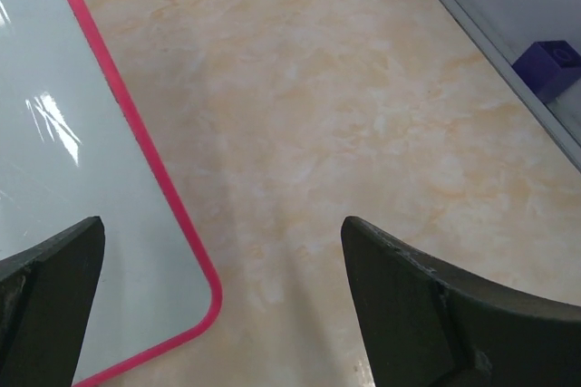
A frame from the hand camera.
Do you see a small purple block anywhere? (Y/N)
Y

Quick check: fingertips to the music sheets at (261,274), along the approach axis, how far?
Not in the image

